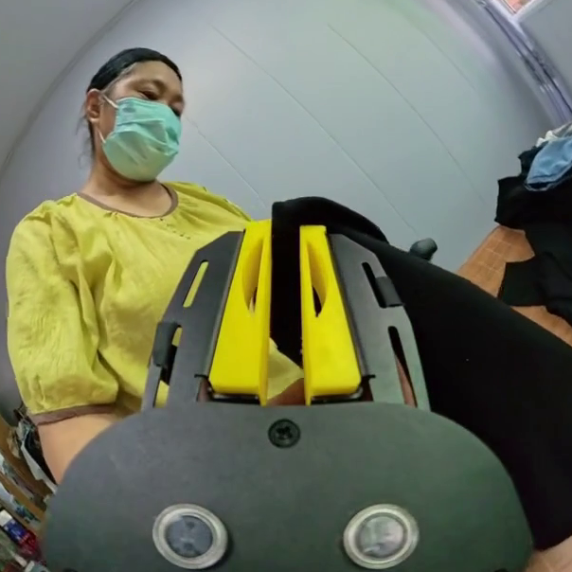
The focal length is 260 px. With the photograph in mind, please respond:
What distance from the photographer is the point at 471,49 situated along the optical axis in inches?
58.31

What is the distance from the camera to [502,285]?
949mm

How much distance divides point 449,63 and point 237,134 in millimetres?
2102

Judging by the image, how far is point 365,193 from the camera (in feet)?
5.760

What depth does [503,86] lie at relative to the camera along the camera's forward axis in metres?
1.561

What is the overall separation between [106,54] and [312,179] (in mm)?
2372

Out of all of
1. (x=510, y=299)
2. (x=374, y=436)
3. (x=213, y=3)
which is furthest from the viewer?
(x=213, y=3)

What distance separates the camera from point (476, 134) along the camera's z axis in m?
1.672

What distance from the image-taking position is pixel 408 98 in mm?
1618

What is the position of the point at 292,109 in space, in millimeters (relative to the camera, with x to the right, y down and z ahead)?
(46, -1282, 1630)

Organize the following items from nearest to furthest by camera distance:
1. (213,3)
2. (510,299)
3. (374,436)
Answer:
1. (374,436)
2. (510,299)
3. (213,3)

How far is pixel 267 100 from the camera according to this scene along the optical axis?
1614 mm

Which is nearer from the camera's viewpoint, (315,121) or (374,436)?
(374,436)

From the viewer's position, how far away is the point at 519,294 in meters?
0.847

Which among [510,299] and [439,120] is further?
[439,120]

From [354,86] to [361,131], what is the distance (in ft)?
1.282

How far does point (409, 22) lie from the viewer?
1.444 m

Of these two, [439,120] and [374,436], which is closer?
[374,436]

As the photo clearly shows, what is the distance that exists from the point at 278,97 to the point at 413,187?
48.92 inches

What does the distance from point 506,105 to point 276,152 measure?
7.884 ft

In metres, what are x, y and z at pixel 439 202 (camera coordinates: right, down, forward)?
(1.215, -0.610, 1.771)

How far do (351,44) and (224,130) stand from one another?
1322 millimetres

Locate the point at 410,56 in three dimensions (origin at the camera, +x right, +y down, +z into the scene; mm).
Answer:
(1119, -1935, 1541)
